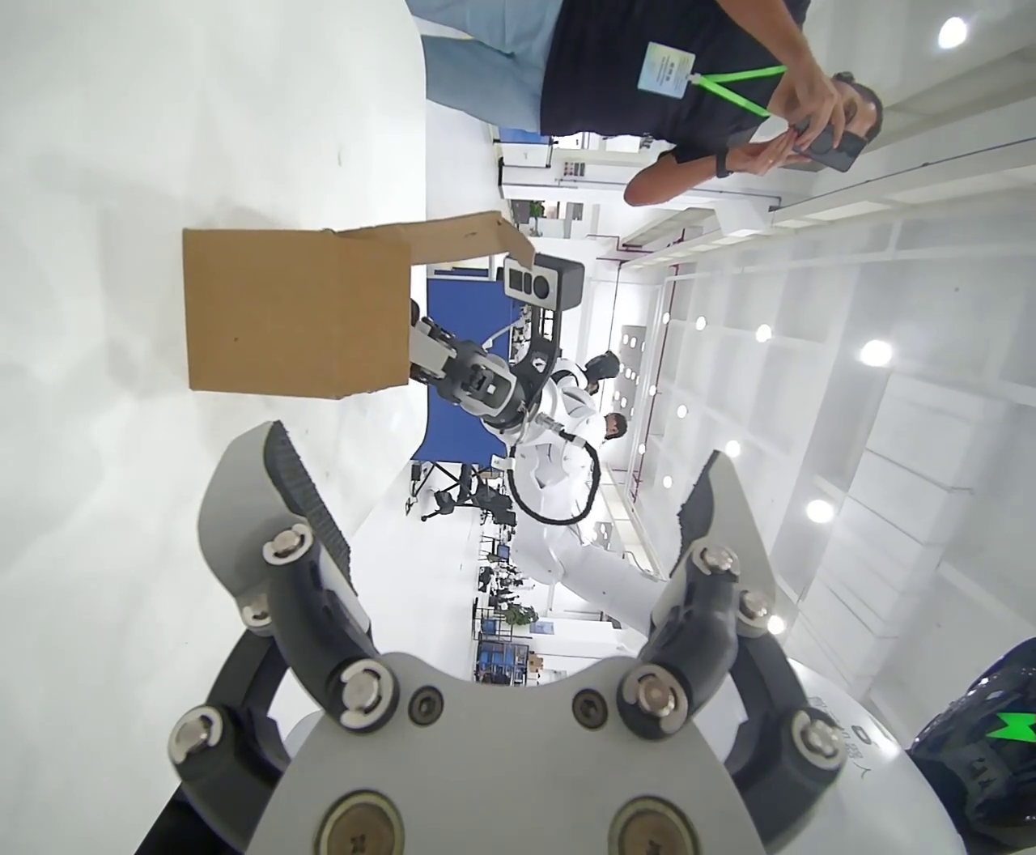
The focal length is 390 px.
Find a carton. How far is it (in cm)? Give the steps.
Location: (286, 312)
Edges: (356, 229), (366, 391)
Size in pixels = √((366 − 356)² + (391 − 229)²) = 162 px
Physical size ≈ 8.4 cm
Depth = focal length × physical size / size in pixels = 390 × 8.4 / 162 = 20.2 cm
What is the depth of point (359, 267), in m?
0.199
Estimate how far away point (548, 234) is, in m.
6.740
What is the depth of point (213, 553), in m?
0.073
